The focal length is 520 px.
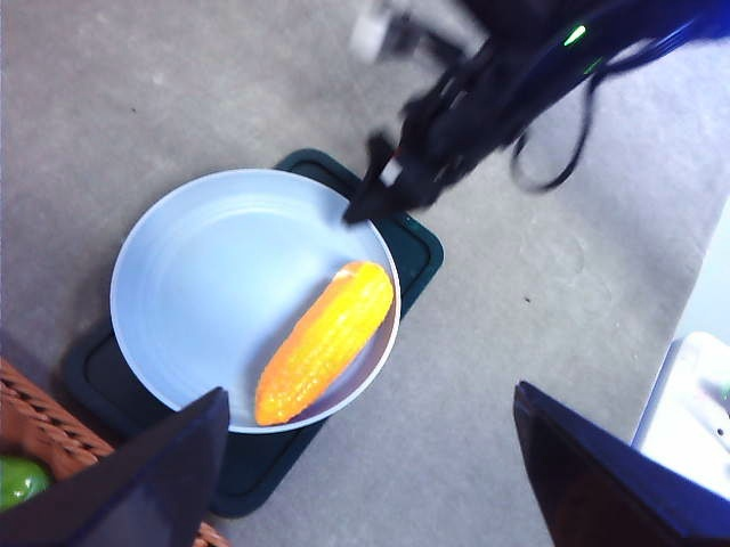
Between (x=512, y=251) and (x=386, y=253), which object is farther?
(x=512, y=251)

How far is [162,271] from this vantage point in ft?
1.262

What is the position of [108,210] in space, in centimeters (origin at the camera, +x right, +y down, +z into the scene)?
(-20.8, -5.0, 40.9)

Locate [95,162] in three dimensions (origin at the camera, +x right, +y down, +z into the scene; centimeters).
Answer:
(-22.6, -9.1, 42.3)

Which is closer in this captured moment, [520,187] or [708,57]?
[520,187]

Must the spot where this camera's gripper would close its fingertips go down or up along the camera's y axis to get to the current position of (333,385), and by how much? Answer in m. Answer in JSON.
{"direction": "down", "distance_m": 0.050}

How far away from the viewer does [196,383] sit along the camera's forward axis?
1.168ft

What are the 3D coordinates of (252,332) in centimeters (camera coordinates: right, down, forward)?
(-9.1, 4.4, 38.8)

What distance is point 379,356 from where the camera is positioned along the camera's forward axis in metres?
0.368

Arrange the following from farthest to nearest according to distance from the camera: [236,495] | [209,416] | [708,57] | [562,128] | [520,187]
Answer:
[708,57] > [562,128] > [520,187] > [236,495] > [209,416]

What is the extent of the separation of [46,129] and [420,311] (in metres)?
0.341

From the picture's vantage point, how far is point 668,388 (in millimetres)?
450

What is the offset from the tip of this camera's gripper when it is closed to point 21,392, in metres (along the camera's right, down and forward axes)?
(-0.196, 0.036, 0.164)

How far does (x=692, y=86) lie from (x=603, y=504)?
0.710m

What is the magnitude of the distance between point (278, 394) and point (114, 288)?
0.131 metres

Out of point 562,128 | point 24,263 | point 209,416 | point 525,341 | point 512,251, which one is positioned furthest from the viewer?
point 562,128

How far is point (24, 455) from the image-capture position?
0.295 meters

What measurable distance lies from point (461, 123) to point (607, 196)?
26.1 cm

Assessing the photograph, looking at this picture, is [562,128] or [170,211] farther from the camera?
[562,128]

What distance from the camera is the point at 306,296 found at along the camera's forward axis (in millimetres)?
409

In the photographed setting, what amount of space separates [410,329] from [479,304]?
0.226 ft

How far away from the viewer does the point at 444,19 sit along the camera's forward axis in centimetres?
58.8

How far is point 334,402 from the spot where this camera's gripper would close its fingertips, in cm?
23.6

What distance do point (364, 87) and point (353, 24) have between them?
0.281ft

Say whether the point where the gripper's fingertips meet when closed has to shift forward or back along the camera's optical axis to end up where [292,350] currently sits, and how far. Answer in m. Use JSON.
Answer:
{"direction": "forward", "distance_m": 0.226}

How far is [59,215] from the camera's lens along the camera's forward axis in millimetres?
398

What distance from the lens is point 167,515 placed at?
94mm
